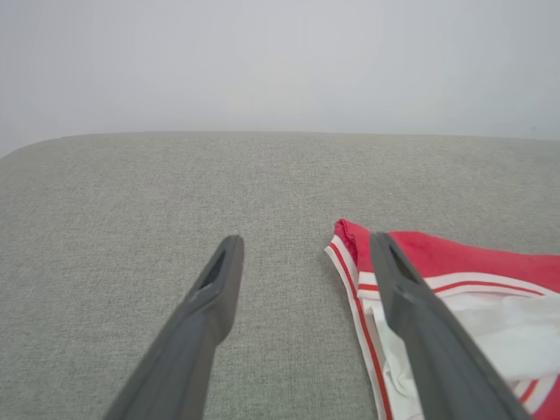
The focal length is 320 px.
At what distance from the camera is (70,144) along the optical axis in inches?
16.19

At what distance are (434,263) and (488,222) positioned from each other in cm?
10.3

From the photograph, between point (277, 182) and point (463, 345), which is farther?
point (277, 182)

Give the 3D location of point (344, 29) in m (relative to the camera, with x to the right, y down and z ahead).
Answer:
(0.105, -0.295, 0.494)

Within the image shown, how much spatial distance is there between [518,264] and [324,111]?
44.3 centimetres

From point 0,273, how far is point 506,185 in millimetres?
457

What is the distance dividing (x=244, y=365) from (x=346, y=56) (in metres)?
0.502

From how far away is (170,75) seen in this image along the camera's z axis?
0.526 meters

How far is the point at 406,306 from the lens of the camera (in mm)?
76

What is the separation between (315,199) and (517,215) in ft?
0.624

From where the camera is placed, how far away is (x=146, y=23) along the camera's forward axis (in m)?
0.475

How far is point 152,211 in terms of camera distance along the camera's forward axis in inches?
11.48

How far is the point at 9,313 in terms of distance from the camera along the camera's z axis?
0.722ft

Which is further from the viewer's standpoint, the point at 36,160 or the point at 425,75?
the point at 425,75

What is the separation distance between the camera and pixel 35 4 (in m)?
0.450

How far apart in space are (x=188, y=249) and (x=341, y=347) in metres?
0.134

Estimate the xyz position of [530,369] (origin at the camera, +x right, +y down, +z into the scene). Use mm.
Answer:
(127, 82, 151)

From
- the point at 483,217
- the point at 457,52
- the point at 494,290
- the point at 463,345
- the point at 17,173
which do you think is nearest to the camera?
the point at 463,345

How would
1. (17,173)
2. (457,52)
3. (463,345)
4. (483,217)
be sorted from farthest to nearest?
(457,52) → (17,173) → (483,217) → (463,345)

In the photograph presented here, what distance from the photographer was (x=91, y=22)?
0.471 metres

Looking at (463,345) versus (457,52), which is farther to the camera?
(457,52)

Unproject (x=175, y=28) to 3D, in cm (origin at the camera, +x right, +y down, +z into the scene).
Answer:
(-15.8, -27.7, 48.1)

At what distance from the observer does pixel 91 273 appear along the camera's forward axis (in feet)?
0.793
